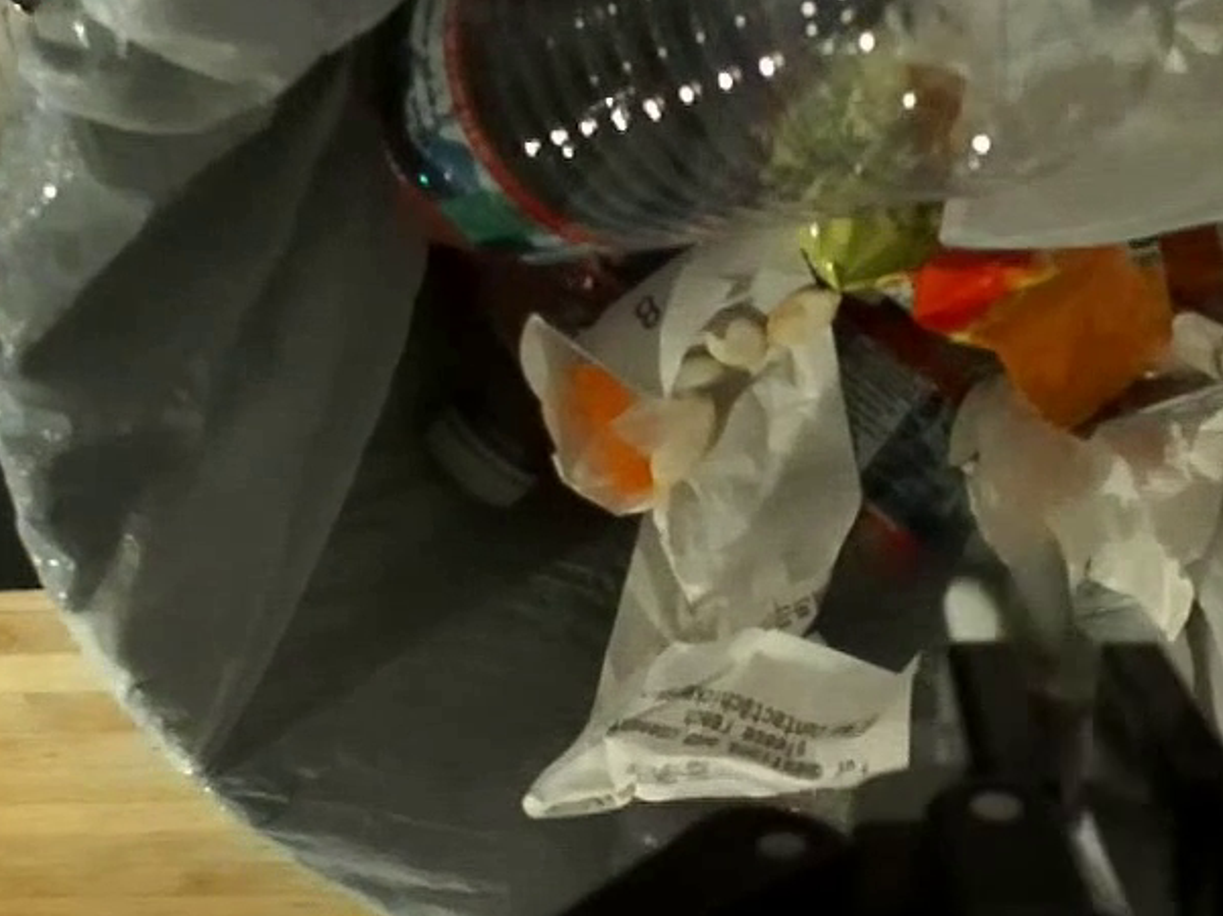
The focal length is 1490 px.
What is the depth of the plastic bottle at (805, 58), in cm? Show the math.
True span ≈ 12.6 cm
Edges: (395, 58), (1162, 58)
Span in the image = 1162 - 395 = 767 px
Depth = focal length × true span / span in the image = 1490 × 12.6 / 767 = 24.5 cm
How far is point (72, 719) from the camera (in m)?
1.867
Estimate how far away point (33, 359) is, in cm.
22.2
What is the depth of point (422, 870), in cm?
31.1
